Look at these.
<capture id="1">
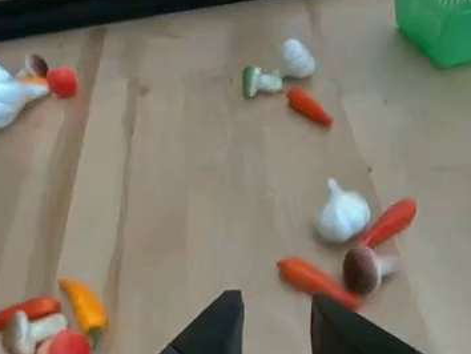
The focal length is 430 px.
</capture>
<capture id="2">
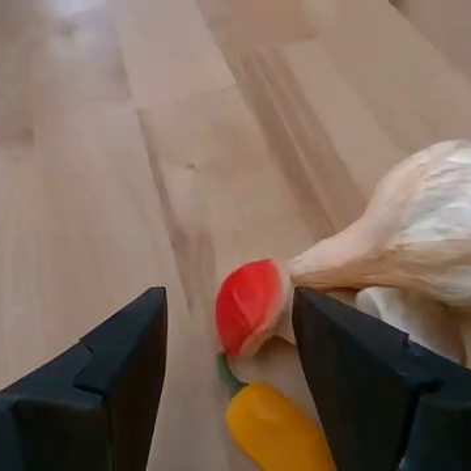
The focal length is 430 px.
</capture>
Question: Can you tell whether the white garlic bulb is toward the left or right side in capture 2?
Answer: right

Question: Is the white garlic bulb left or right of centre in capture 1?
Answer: right

